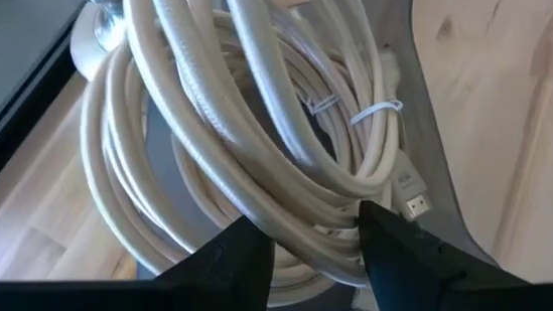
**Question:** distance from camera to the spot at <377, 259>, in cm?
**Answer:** 8.7 centimetres

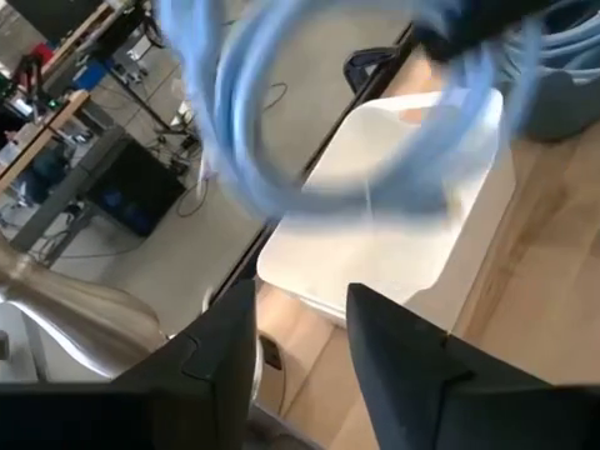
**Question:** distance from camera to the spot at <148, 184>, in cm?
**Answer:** 257.3 centimetres

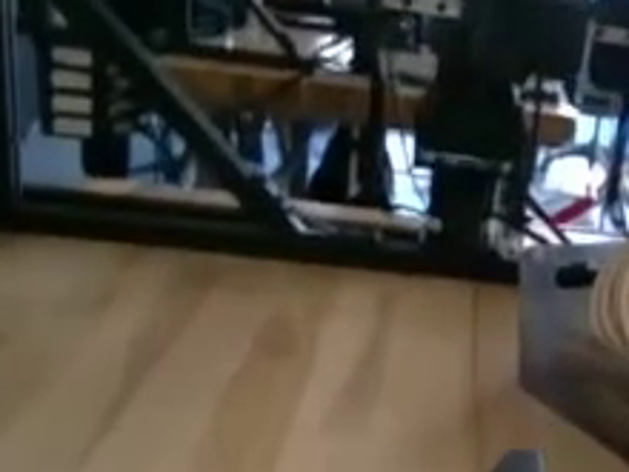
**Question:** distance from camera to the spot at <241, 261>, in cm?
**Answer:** 75.8 centimetres

